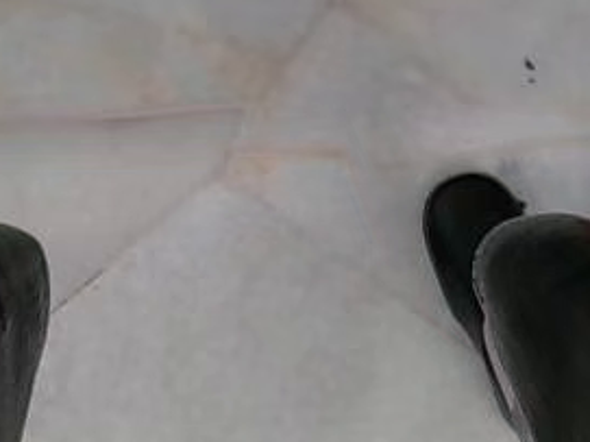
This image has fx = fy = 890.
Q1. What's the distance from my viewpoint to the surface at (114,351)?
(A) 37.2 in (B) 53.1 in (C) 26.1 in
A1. C

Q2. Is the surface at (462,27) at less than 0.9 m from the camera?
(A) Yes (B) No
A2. A

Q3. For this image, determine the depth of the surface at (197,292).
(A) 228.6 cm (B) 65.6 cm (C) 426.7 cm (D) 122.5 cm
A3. B

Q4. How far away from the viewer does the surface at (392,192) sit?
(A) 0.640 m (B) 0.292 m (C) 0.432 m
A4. A

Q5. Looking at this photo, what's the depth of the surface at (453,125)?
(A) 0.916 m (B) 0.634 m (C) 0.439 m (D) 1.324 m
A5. B

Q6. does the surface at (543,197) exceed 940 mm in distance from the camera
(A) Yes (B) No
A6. B

